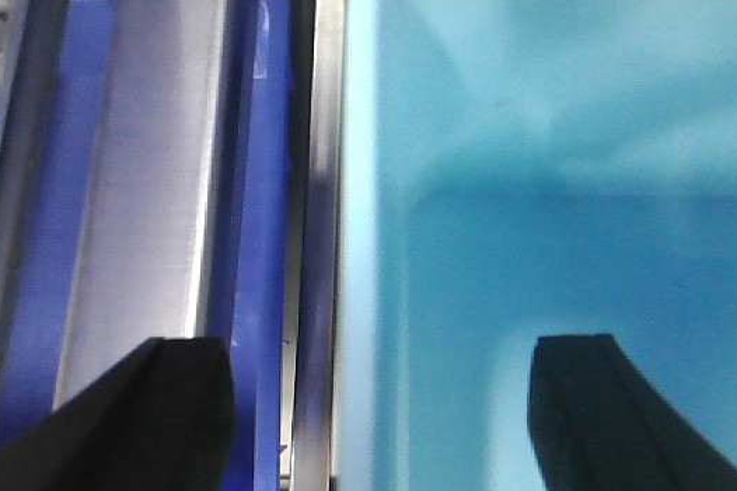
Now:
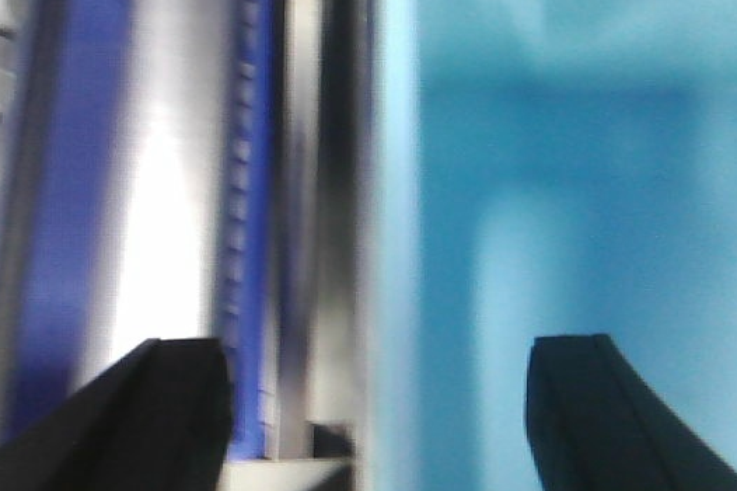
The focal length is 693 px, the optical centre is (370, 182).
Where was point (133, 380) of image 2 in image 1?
on the gripper
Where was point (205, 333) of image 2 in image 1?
hidden
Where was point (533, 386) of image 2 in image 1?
on the gripper
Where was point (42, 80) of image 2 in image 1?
[20, 151]
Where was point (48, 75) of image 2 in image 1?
[27, 144]
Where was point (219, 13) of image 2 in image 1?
[202, 87]
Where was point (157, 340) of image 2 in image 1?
on the gripper
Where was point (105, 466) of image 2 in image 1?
on the gripper
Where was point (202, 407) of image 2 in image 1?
on the gripper
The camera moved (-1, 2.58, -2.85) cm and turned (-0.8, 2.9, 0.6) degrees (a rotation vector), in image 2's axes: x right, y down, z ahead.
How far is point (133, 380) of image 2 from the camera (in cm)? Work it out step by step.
Match in image 1: it moves with the camera, so can't triangulate
Estimated depth ~ 9.7 cm
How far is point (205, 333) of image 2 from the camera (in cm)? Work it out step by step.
Match in image 1: hidden, so can't triangulate
Estimated depth ~ 21.1 cm
